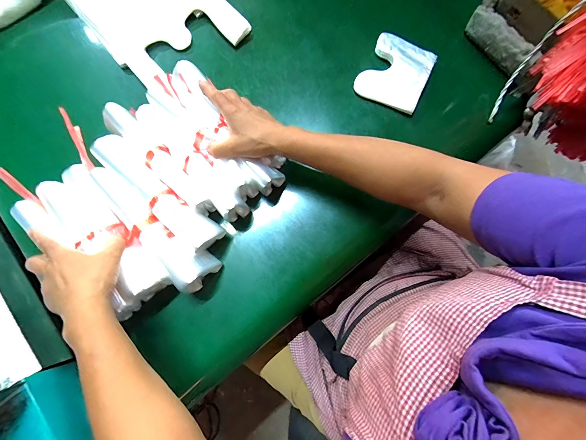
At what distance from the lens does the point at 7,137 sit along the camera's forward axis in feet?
1.416

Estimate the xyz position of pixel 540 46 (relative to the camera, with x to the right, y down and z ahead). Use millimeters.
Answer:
(359, -252, 395)

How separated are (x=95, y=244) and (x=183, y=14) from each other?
418 mm

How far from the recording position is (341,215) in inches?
16.48

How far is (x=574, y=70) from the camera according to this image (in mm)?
361

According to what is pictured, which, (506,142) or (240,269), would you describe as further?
(506,142)

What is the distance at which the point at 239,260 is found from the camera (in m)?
0.401

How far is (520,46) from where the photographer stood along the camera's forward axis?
16.39 inches

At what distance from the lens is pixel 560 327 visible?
179mm

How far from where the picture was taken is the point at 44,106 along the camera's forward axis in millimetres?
453

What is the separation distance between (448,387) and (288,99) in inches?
16.88

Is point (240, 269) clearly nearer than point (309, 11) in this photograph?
Yes

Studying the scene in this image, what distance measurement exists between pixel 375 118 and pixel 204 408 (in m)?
1.021

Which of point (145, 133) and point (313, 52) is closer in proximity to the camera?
point (145, 133)

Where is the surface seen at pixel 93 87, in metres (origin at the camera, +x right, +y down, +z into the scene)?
(-0.336, -0.222, 0.459)

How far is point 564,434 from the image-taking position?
162 millimetres

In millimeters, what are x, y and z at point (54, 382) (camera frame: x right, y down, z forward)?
(-285, 194, 325)

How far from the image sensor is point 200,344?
37.7 centimetres

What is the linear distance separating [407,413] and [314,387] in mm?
269

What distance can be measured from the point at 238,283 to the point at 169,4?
497 mm

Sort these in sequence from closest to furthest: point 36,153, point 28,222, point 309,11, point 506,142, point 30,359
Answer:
point 30,359 < point 28,222 < point 36,153 < point 309,11 < point 506,142

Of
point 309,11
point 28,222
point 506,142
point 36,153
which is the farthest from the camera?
point 506,142

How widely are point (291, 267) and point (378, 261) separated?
8.49 inches
